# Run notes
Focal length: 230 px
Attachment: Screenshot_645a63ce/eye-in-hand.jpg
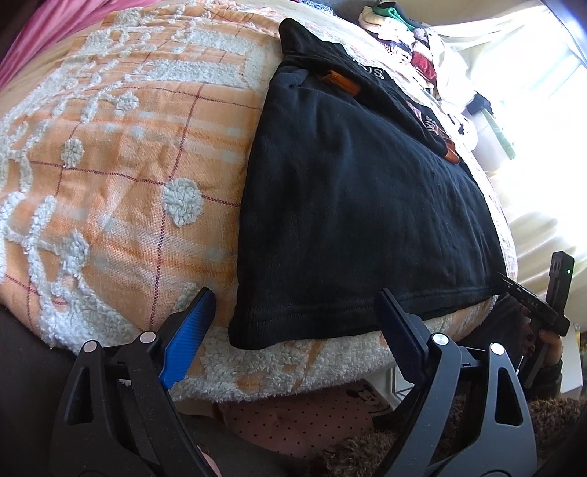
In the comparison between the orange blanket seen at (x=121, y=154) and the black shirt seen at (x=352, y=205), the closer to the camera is the orange blanket.
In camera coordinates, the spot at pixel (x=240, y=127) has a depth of 0.132 m.
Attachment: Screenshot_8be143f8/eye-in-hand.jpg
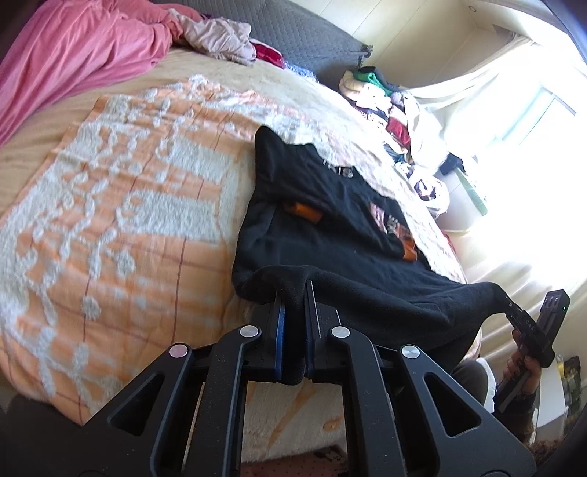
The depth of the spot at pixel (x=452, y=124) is 1.594 m.
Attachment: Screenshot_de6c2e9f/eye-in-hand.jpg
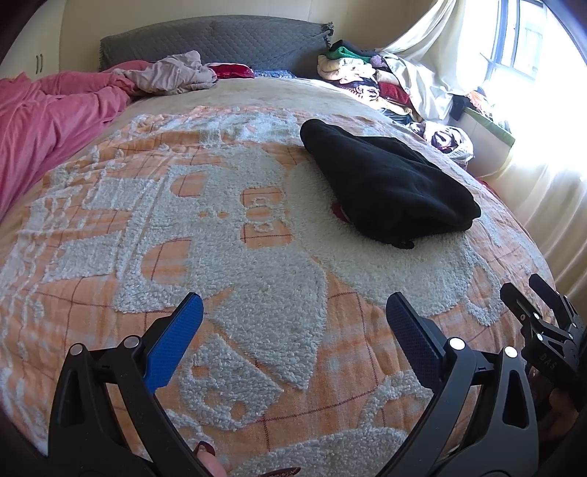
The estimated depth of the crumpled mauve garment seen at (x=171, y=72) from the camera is 0.747 m.
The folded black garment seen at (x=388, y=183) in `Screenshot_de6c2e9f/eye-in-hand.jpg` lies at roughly 0.209 m from the camera.
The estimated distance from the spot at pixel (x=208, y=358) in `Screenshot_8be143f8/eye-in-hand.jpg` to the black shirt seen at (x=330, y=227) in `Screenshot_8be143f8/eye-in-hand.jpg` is 0.268 m.
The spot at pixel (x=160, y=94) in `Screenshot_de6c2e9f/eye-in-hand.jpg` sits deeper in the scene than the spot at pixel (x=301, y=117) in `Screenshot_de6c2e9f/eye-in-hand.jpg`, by 0.228 m.
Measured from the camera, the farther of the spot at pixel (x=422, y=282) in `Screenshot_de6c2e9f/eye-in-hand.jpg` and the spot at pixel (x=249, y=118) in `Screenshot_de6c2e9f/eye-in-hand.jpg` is the spot at pixel (x=249, y=118) in `Screenshot_de6c2e9f/eye-in-hand.jpg`.
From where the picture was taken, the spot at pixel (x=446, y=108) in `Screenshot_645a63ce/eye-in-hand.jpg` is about 1.243 m away.
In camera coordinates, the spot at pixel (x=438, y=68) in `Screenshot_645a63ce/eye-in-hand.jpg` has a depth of 1.154 m.
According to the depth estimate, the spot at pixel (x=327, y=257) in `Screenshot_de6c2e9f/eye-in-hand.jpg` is 0.196 m from the camera.
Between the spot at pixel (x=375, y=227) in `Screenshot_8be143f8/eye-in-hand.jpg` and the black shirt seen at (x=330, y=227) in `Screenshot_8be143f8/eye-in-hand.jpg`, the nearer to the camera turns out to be the black shirt seen at (x=330, y=227) in `Screenshot_8be143f8/eye-in-hand.jpg`.
